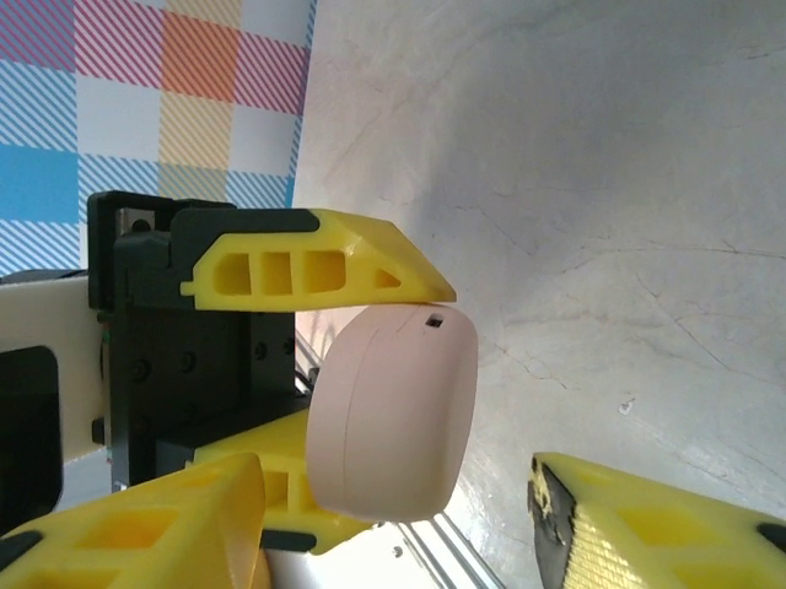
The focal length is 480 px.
Q1. would 0.91 inches of forward travel leave the gripper short of the pink case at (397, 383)
Options: No | Yes
A1. No

Q2. To have my jaws aim straight at the pink case, which way in my camera view: up or down?
Options: down | up
A2. up

